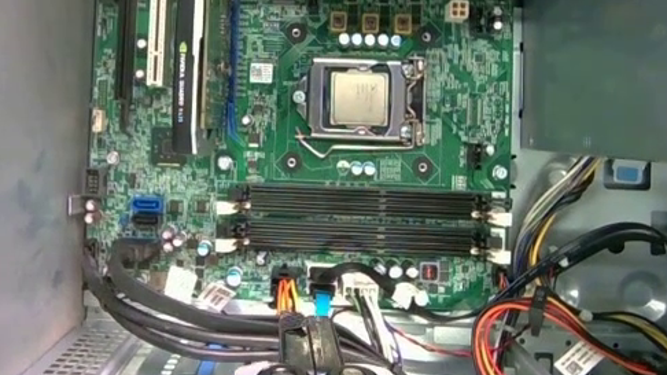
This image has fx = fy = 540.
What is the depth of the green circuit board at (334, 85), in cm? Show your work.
Real span ≈ 24.4 cm
Edge pixels: (94, 75), (511, 94)
Span in the image = sqrt((511 - 94)^2 + (94 - 75)^2) = 417 px
Distance from the camera = focal length * real span / span in the image = 540 * 24.4 / 417 = 31.6 cm
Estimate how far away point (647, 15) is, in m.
0.202
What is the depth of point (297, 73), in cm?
31.7
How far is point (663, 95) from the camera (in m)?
0.191
